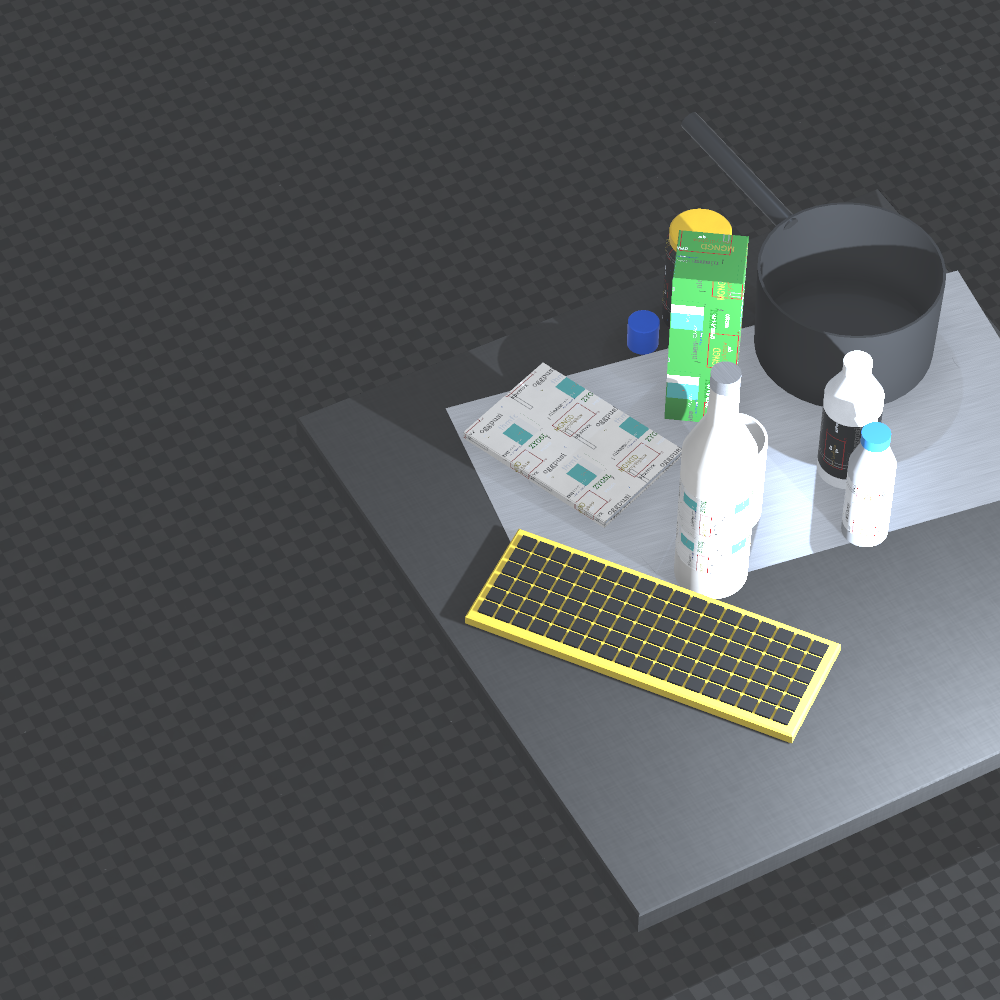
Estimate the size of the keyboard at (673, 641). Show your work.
Physical size ≈ 35.7 cm
Endpoints: (491, 574), (816, 694)
Apparent size = √((816 - 491)² + (694 - 574)²) = 346 px
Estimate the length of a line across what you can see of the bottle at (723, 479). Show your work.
Physical size ≈ 7.4 cm
Endpoints: (680, 477), (755, 482)
Apparent size = √((755 - 680)² + (482 - 477)²) = 75 px
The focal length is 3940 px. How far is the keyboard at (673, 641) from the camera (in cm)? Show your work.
Depth = focal length × physical size / apparent size = 3940 × 35.7 / 346 = 406.5 cm
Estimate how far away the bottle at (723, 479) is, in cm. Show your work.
Depth = focal length × physical size / apparent size = 3940 × 7.4 / 75 = 388.7 cm
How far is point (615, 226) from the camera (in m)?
5.57
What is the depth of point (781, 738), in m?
3.90
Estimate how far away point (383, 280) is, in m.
5.50
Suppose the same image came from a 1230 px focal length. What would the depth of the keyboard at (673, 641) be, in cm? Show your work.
Depth = focal length × physical size / apparent size = 1230 × 35.7 / 346 = 126.9 cm
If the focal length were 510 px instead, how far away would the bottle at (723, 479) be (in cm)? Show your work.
Depth = focal length × physical size / apparent size = 510 × 7.4 / 75 = 50.3 cm
